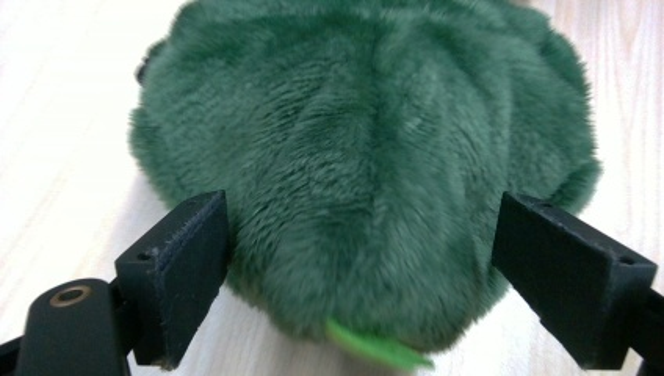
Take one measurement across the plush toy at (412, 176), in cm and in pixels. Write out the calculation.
True span ~ 13.2 cm
Edges: (147, 176), (597, 176)
Apparent span = 597 - 147 = 450 px
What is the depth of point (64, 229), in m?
0.14
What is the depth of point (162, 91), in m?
0.10
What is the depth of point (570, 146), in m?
0.10
